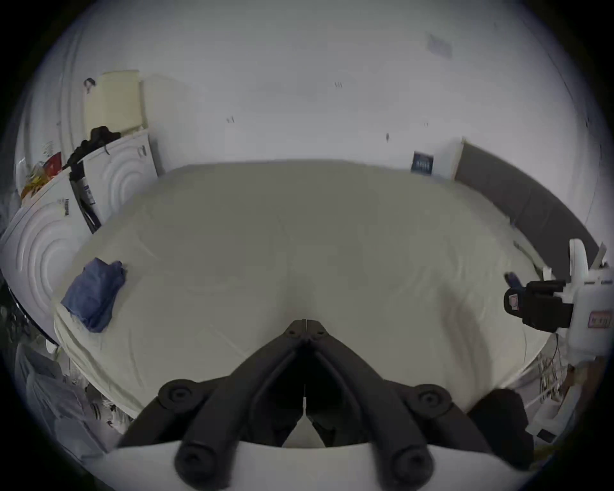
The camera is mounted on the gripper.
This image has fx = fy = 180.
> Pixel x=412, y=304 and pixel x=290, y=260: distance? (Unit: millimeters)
Straight line: 247 millimeters.
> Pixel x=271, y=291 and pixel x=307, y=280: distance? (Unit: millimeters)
Straight line: 66 millimeters.
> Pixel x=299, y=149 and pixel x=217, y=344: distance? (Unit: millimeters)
Straight line: 1083 millimeters.
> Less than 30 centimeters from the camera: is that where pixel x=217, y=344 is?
yes
